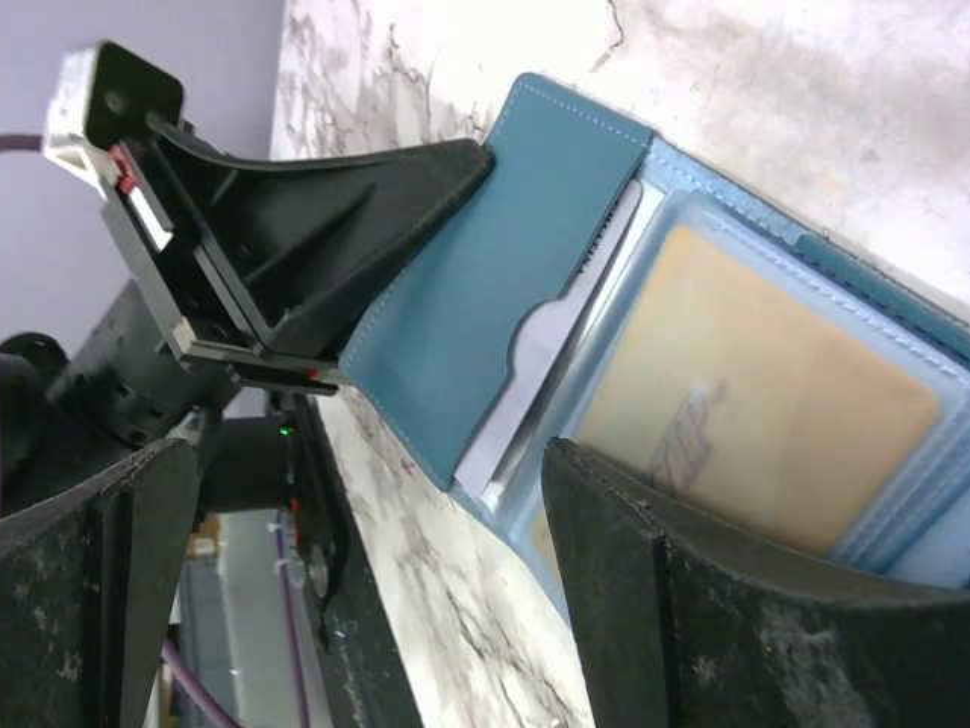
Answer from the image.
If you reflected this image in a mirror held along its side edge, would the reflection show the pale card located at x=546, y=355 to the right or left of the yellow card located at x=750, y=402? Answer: right
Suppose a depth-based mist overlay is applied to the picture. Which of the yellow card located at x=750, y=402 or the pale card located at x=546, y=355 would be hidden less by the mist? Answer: the yellow card
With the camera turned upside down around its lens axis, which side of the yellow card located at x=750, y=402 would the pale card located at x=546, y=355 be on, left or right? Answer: right
